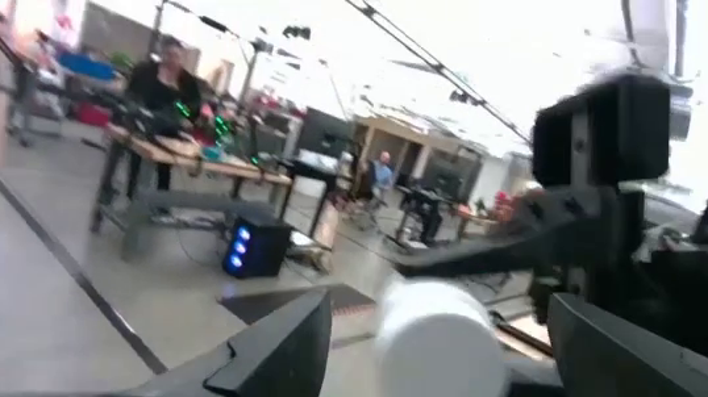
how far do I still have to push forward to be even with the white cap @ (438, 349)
1.0 cm
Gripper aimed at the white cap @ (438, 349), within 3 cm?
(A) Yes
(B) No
(A)
